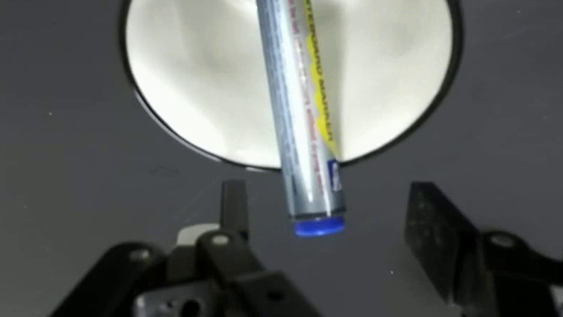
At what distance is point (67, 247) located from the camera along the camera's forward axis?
412 millimetres

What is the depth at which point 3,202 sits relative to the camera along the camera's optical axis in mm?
369

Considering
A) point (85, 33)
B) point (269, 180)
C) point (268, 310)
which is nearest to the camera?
point (268, 310)

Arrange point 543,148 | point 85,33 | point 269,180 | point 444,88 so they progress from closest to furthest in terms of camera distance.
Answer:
point 444,88
point 85,33
point 543,148
point 269,180

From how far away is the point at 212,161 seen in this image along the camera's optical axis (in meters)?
0.321

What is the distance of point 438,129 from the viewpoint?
0.291 m

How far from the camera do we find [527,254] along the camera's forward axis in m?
0.127

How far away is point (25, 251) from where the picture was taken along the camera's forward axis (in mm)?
420

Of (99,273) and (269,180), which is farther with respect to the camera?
(269,180)

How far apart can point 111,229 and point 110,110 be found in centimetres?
13.1

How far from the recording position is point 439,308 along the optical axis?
1.494ft

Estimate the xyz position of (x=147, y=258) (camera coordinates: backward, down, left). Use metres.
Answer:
(-0.114, 0.022, 0.030)

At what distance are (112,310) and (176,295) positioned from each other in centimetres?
2.0

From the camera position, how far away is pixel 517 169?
313 mm

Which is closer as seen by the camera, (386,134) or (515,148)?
(386,134)

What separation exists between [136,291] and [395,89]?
0.101 metres

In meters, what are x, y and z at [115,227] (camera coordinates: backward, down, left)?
(-0.385, 0.052, 0.126)

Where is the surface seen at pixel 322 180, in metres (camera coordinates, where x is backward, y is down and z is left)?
(-0.157, 0.006, -0.012)

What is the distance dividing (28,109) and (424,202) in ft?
0.765

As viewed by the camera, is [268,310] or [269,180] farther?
[269,180]

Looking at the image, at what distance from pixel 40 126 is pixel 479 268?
26.4cm

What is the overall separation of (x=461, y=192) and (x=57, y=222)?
0.287 m

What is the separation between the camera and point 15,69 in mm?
269
